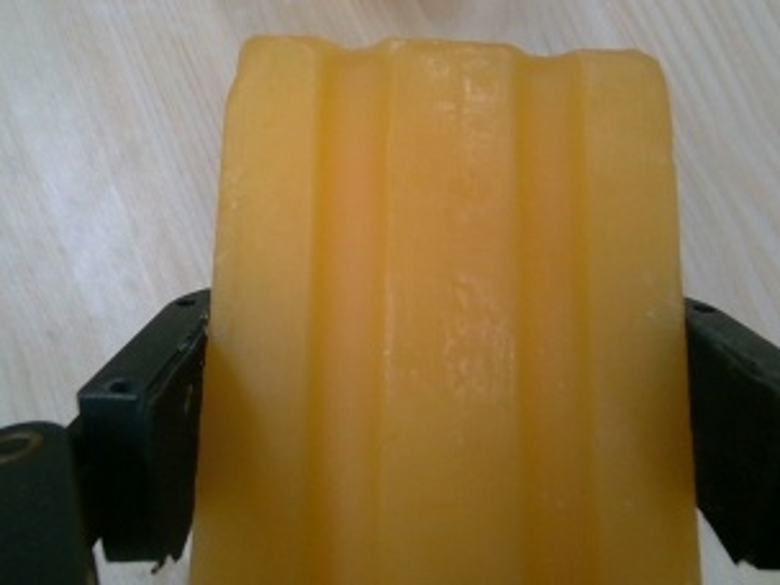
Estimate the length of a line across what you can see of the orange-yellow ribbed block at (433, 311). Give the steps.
Real size ≈ 6.7 cm
Endpoints: (214, 311), (681, 311)
Size in the image = 681 - 214 = 467 px
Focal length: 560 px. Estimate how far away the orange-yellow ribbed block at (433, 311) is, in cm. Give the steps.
Distance from the camera = focal length × real size / size in the image = 560 × 6.7 / 467 = 8.0 cm
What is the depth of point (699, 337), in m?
0.078
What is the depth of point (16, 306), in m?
0.153
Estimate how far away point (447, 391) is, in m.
0.076
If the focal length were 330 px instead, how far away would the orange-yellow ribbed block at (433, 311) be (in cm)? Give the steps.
Distance from the camera = focal length × real size / size in the image = 330 × 6.7 / 467 = 4.7 cm
